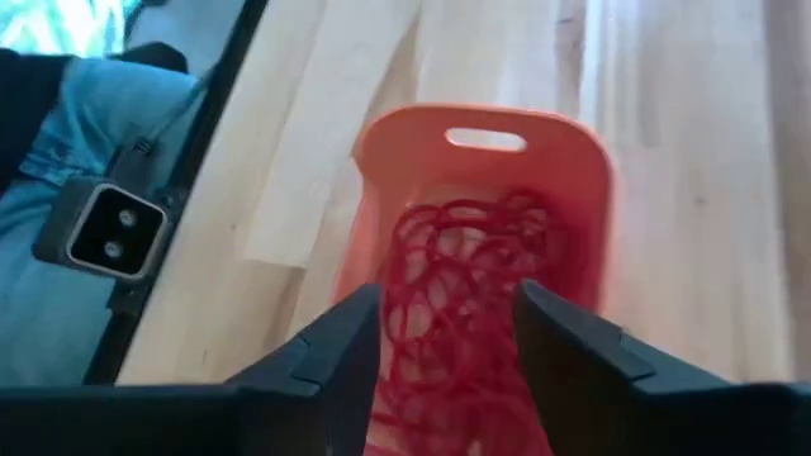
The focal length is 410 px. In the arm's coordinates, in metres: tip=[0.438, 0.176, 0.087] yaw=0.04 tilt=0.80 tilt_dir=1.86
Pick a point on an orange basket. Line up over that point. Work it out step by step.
Orange basket: at (421, 169)
Where the gripper would land: (482, 342)
Gap right in the picture ≈ -0.024 m
Gap up in the picture ≈ 0.081 m
Picture right, in the arm's axes = (cos(yaw), sin(yaw)) = (cos(0.04), sin(0.04)) = (0.999, 0.040)
Picture up, in the arm's axes = (-sin(yaw), cos(yaw)) = (-0.040, 0.999)
Move = gap right × picture right + gap up × picture up = -0.024 × (0.999, 0.040) + 0.081 × (-0.040, 0.999) = (-0.027, 0.080) m
New position = tip + move = (0.438, 0.176) + (-0.027, 0.080) = (0.411, 0.256) m
Length of the move = √((-0.027)² + 0.080²) = 0.084 m
Lined up before moving (within 0.02 m)? 0.084 ≥ 0.02, so no
